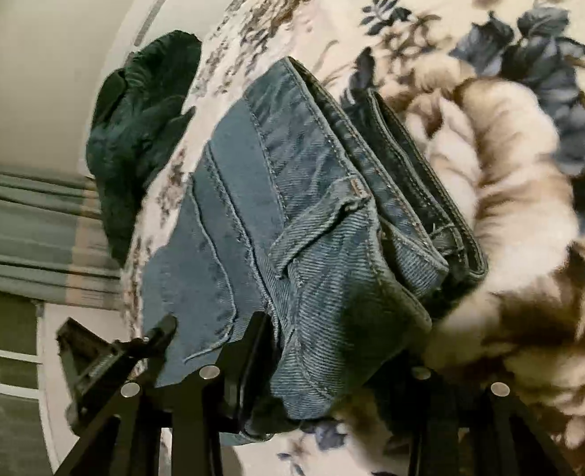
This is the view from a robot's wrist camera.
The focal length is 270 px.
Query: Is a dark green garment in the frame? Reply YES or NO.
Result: YES
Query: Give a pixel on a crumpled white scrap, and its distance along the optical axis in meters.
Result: I can't tell, because I don't see any crumpled white scrap.
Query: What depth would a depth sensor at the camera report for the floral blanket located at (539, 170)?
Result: 0.117 metres
